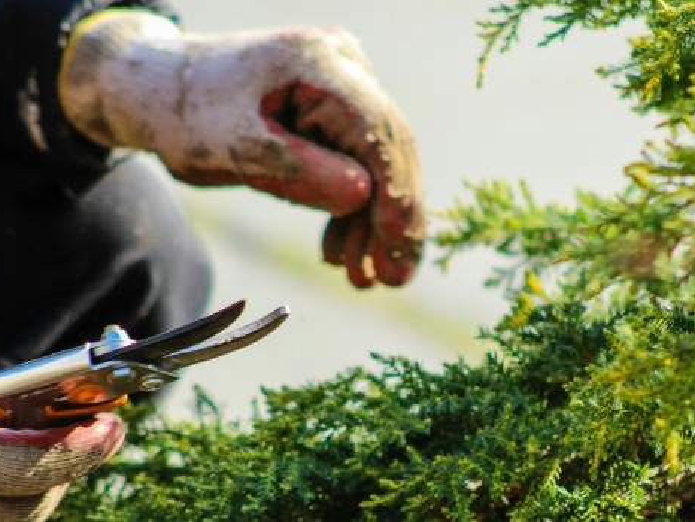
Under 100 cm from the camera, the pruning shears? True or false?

True

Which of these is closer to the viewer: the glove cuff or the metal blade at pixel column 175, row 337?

The metal blade

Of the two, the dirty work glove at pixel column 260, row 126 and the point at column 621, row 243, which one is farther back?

The dirty work glove at pixel column 260, row 126

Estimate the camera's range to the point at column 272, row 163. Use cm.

About 85.9 cm

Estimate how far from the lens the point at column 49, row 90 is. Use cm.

About 93.4 cm

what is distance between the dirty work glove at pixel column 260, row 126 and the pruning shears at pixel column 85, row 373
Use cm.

About 23.9 cm

